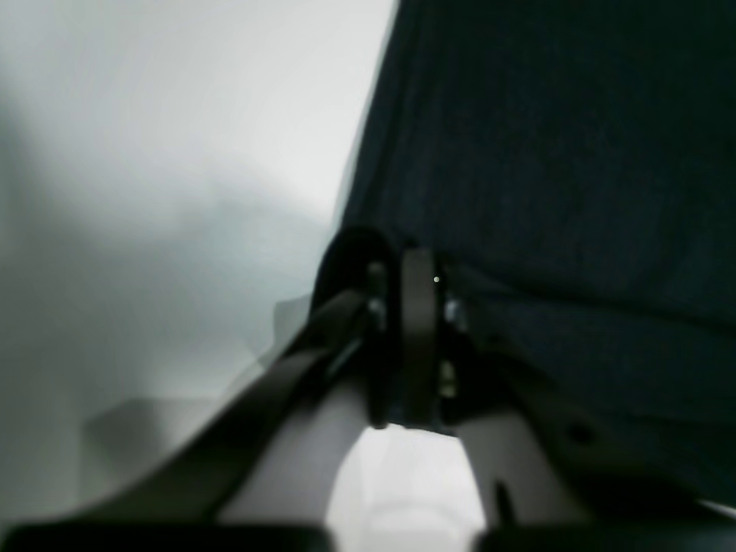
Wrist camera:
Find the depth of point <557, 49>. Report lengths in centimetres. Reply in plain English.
It's about 18.2 cm away.
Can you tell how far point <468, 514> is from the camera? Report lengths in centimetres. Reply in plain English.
Roughly 16.0 cm.
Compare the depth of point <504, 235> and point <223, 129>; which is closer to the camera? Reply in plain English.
Looks like point <504, 235>.
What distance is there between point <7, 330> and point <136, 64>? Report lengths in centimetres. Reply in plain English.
roughly 13.7 cm
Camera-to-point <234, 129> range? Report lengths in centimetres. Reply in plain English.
I'd estimate 20.4 cm.
